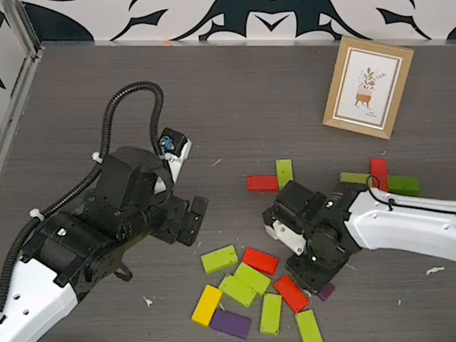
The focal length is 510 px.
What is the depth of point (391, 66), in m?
1.010
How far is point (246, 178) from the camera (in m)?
0.962
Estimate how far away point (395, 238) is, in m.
0.588
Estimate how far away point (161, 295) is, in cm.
85.8
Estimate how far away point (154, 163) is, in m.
0.589
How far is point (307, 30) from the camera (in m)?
1.244
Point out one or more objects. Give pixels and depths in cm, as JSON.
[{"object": "lime block", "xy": [272, 304], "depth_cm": 84.4}, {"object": "purple block", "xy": [229, 323], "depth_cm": 83.0}, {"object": "lime block", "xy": [306, 320], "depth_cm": 82.5}, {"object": "lime block left of pile", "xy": [221, 258], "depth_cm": 89.1}, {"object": "yellow block", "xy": [204, 310], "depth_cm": 83.6}, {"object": "wooden picture frame", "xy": [367, 86], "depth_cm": 103.5}]
